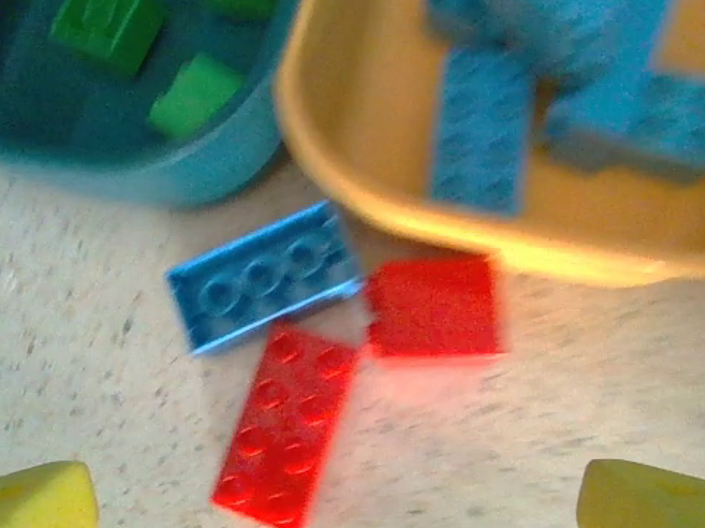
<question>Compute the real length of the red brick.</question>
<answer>6.2 cm</answer>
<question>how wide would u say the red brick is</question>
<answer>3.1 cm</answer>
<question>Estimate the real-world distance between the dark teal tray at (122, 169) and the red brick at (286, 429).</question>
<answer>9.5 cm</answer>
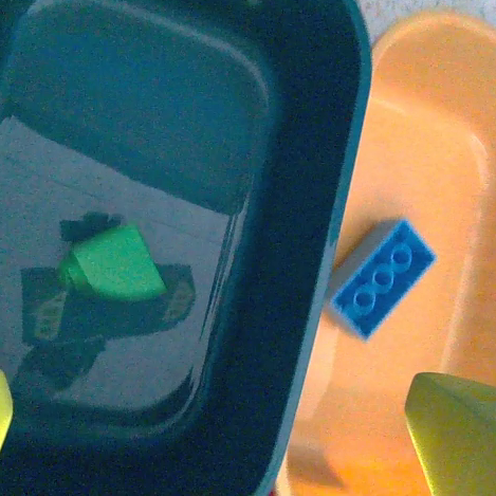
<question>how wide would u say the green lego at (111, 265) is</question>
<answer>3.3 cm</answer>
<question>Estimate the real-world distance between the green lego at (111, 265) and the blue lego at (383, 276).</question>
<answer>14.7 cm</answer>
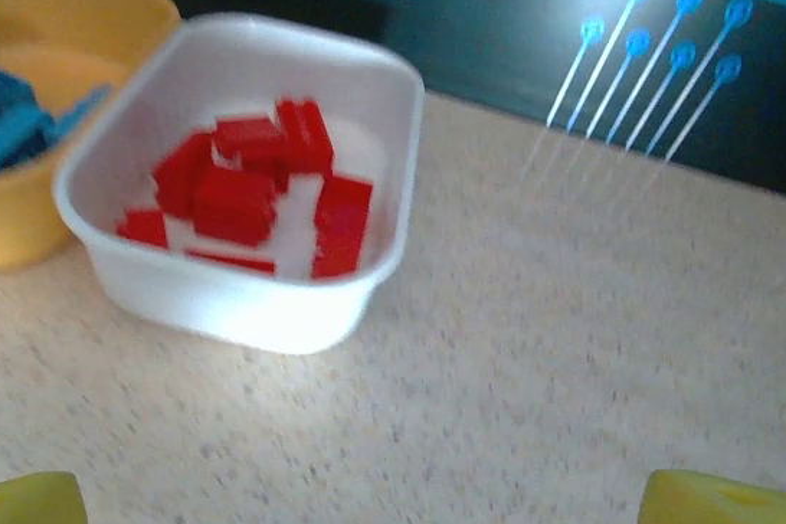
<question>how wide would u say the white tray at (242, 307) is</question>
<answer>16.5 cm</answer>
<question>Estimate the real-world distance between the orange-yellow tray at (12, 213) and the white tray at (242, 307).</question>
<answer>11.7 cm</answer>
